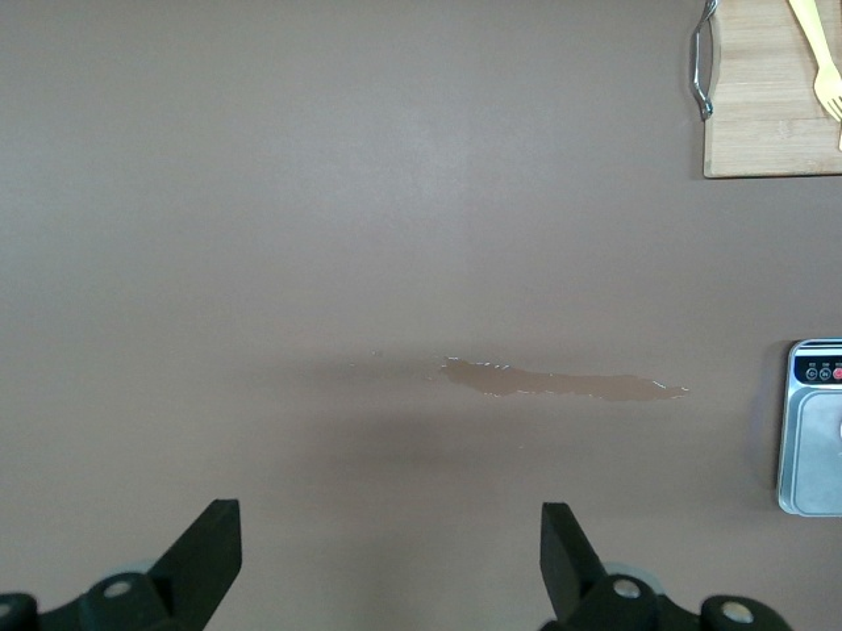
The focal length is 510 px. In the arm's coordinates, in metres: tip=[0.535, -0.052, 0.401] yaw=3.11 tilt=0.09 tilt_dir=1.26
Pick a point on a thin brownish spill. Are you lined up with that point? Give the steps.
Thin brownish spill: at (495, 380)
Going straight down, the gripper lands at: (425, 312)
Gap right in the picture ≈ 0.078 m
Gap up in the picture ≈ -0.079 m
Picture right, in the arm's axes = (cos(yaw), sin(yaw)) = (cos(3.11), sin(3.11)) = (-1.000, 0.032)
Picture up, in the arm's axes = (-sin(yaw), cos(yaw)) = (-0.032, -1.000)
Move = gap right * picture right + gap up * picture up = 0.078 * (-1.000, 0.032) + (-0.079) * (-0.032, -1.000) = (-0.075, 0.081) m
Target = tip + move = (0.535, -0.052) + (-0.075, 0.081) = (0.460, 0.029) m
Distance to move = sqrt((-0.075)^2 + 0.081^2) = 0.110 m
Lined up (within 0.02 m)? 0.110 >= 0.02, so no
